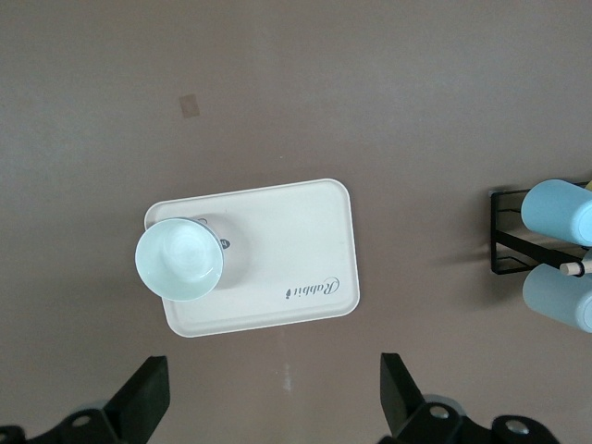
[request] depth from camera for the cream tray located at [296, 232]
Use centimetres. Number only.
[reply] 54.7
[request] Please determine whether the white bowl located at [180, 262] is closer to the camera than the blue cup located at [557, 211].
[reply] no
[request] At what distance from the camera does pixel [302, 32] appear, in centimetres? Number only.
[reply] 49.0
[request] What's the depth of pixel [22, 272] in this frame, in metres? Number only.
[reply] 0.545
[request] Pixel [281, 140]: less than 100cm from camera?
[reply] yes
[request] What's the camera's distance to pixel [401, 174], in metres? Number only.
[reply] 0.537
